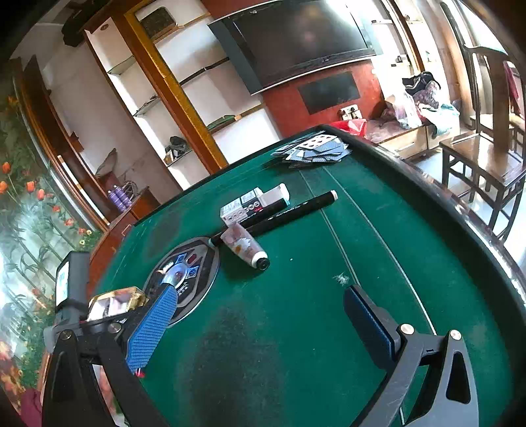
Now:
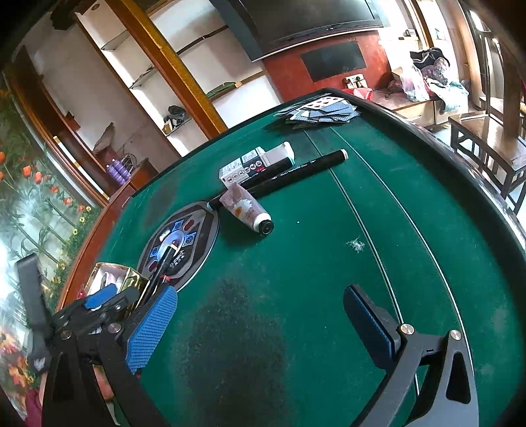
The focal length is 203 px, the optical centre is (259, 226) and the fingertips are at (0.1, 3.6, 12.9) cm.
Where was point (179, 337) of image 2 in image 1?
[184, 358]
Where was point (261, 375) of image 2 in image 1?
[259, 390]
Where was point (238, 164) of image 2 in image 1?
[238, 204]
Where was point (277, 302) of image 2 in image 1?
[272, 329]
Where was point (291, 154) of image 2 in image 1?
[286, 195]
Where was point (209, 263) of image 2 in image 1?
[211, 295]
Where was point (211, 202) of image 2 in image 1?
[213, 239]
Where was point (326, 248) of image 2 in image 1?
[315, 282]
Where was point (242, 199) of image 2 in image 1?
[241, 238]
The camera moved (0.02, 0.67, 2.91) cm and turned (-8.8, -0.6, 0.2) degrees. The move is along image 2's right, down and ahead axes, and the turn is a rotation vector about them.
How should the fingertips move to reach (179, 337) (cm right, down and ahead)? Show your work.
Same point in image 1: (184, 358)
Lens distortion: too large to triangulate
Depth ≈ 18.6 cm
Right of the camera ≈ -8.8 cm
Down from the camera ≈ 12.2 cm
Offset = (right, down, depth) - fingertips = (-8.8, 12.2, 18.6) - (0.1, 3.6, 12.9) = (-8.9, 8.6, 5.7) cm
Would closing now pinch that exact spot? no
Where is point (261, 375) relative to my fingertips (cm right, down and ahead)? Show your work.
Same point in image 1: (259, 390)
Lens distortion: too large to triangulate
Depth ≈ 12.8 cm
Right of the camera ≈ 0.2 cm
Down from the camera ≈ 11.7 cm
Offset = (right, down, depth) - fingertips = (0.2, 11.7, 12.8) - (0.1, 3.6, 12.9) = (0.1, 8.1, -0.1) cm
Would closing now pinch that exact spot? no
